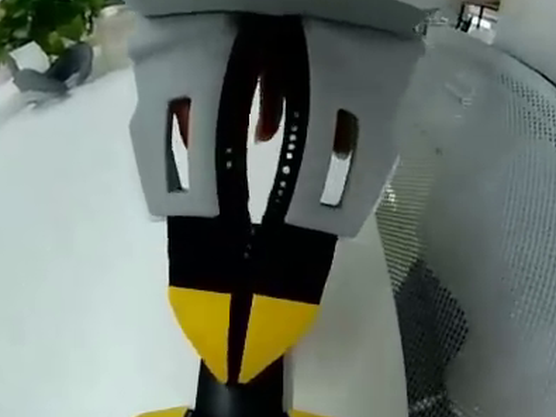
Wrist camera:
> Find the distance between pixel (123, 166) and the camera.
~248 mm
> Work out how far the white table @ (16, 323) is from the camera's viewpoint. (Use "None" if it's out of view.)
~126 mm
